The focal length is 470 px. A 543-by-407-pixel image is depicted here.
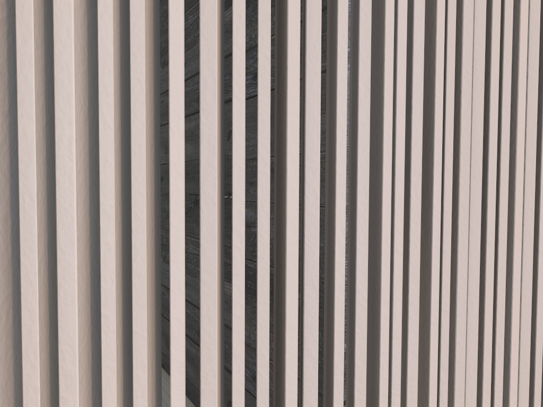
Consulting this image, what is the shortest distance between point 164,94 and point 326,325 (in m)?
2.07

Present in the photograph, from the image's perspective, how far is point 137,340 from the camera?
0.40m

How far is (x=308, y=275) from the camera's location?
49cm

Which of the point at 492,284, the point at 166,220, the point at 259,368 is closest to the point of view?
the point at 259,368

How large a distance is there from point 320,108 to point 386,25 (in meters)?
0.13

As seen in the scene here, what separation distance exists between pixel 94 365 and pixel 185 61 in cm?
189

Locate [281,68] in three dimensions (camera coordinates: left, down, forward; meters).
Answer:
(-0.01, -0.14, 0.49)

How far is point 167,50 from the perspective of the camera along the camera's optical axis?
2.33 m

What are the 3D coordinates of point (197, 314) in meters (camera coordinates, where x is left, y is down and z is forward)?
(0.32, 0.48, 2.03)

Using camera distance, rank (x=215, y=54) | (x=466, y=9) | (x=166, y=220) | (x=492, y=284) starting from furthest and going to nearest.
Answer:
(x=166, y=220) → (x=492, y=284) → (x=466, y=9) → (x=215, y=54)

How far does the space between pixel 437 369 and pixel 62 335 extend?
0.44m

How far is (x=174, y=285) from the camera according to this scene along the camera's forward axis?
41cm

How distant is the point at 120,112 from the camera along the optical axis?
404 millimetres

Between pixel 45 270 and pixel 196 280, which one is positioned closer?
pixel 45 270

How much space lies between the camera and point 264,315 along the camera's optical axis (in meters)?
0.46

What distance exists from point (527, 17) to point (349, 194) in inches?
14.2

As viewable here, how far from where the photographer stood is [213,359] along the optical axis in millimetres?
435

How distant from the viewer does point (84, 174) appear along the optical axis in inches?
15.2

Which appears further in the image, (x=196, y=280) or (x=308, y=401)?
(x=196, y=280)

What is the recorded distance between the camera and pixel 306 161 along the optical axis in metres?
0.48

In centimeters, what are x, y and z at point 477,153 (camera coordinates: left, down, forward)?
(-27, -6, 61)

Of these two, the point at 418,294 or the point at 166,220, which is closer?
the point at 418,294

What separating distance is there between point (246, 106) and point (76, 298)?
4.22 ft
